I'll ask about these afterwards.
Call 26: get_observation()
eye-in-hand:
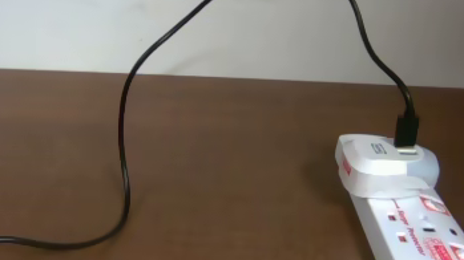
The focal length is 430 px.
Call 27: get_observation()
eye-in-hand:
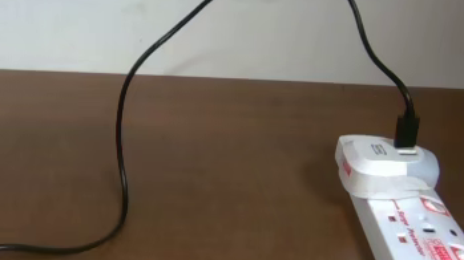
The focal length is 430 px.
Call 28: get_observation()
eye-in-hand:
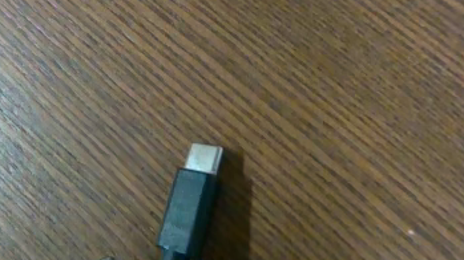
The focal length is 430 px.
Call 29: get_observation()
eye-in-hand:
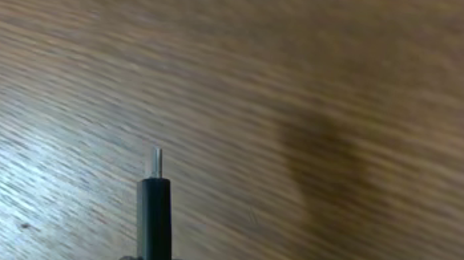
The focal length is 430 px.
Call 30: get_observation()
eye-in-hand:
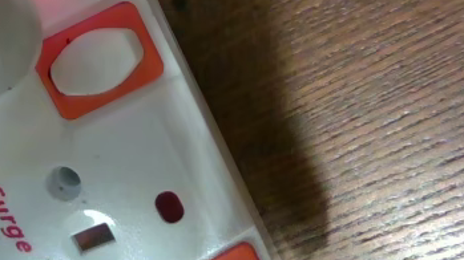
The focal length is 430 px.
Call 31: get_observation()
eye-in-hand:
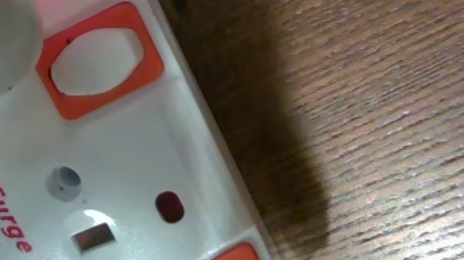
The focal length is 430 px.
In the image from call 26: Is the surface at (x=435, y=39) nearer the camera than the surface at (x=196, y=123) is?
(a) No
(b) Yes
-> (a) No
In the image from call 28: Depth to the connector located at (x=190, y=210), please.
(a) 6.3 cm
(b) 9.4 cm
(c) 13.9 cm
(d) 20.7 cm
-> (b) 9.4 cm
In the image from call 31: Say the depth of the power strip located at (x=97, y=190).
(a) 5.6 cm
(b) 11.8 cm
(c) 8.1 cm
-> (c) 8.1 cm
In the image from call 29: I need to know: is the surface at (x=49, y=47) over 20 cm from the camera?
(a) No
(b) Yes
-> (a) No
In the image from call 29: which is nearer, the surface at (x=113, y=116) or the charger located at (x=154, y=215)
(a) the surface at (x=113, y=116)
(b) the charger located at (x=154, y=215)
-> (b) the charger located at (x=154, y=215)
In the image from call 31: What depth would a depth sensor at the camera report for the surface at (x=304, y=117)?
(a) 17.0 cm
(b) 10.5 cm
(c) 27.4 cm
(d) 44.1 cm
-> (b) 10.5 cm
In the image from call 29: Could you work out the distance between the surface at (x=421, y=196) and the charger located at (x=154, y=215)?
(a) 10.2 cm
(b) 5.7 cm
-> (b) 5.7 cm
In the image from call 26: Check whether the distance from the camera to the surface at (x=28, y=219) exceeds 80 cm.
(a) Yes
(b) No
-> (b) No
